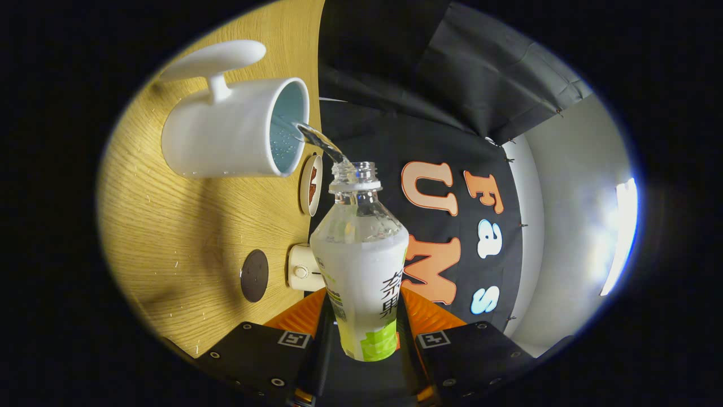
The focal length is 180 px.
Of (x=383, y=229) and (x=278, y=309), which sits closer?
(x=383, y=229)

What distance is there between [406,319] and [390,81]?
1.049 m

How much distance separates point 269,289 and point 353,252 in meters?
0.264

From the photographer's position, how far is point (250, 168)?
0.252ft

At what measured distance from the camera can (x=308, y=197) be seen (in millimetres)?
408

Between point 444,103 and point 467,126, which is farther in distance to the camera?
point 467,126

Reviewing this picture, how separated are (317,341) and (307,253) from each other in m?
0.321

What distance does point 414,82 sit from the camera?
2.354ft

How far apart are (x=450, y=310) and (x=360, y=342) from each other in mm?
765

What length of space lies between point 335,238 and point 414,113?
43.31 inches

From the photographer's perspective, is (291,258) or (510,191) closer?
(291,258)

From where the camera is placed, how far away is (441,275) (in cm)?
68.3

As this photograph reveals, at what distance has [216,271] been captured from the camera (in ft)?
0.413

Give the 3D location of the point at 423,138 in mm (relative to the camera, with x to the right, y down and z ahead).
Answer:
(315, -457, 914)

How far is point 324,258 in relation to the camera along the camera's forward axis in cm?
9.0

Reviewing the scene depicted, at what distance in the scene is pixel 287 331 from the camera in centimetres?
6.7

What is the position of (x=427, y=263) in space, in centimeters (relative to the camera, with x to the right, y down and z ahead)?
(24.6, 23.8, 68.3)

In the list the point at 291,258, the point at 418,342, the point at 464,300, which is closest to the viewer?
the point at 418,342

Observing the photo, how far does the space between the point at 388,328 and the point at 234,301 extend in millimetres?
171

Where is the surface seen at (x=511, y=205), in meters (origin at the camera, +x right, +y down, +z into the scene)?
(1.004, -0.042, 0.992)

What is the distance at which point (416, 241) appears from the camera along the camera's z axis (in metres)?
0.700

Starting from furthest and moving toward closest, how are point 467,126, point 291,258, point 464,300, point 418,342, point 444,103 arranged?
point 467,126
point 444,103
point 464,300
point 291,258
point 418,342

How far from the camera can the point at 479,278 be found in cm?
73.3
